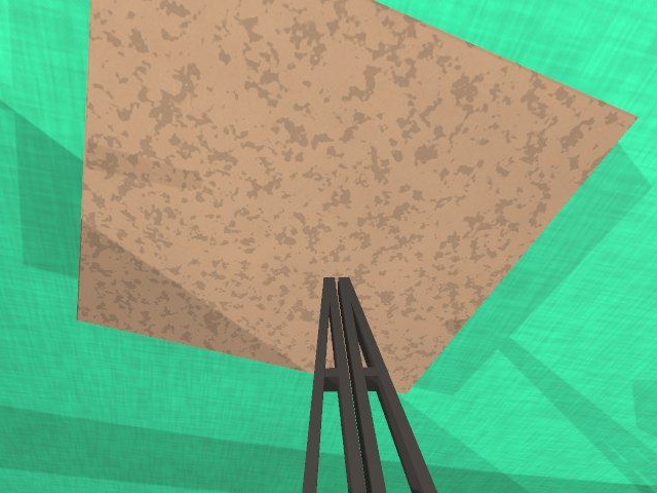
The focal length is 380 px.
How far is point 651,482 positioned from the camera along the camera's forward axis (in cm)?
31.6

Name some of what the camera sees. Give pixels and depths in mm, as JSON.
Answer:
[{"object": "box", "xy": [313, 174], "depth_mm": 120}]

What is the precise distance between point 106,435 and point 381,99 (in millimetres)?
269

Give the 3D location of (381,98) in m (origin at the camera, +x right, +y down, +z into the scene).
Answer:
(0.014, -0.042, 0.109)

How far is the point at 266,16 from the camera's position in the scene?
96 millimetres

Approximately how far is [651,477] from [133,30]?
43.1 centimetres

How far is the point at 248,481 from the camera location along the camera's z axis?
28.6 centimetres

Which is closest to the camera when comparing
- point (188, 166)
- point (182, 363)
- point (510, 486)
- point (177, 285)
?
point (188, 166)

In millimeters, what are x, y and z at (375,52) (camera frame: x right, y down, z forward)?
(12, -51, 103)

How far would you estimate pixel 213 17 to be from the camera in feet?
0.310

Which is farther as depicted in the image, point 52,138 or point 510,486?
point 510,486

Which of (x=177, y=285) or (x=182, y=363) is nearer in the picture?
(x=177, y=285)

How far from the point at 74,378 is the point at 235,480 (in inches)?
5.78

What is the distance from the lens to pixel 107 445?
24.9 cm

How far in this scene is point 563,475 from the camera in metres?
0.303

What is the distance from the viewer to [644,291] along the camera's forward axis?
0.199m

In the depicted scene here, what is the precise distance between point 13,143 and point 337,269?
0.426 ft

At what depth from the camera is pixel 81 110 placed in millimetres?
129
